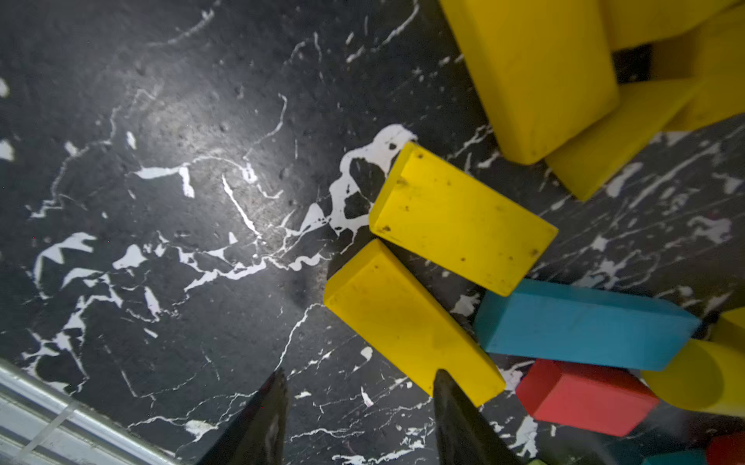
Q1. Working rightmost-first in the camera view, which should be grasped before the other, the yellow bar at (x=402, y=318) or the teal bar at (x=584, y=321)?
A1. The teal bar

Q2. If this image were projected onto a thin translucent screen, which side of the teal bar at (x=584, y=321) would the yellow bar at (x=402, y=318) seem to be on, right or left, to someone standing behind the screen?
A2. Right

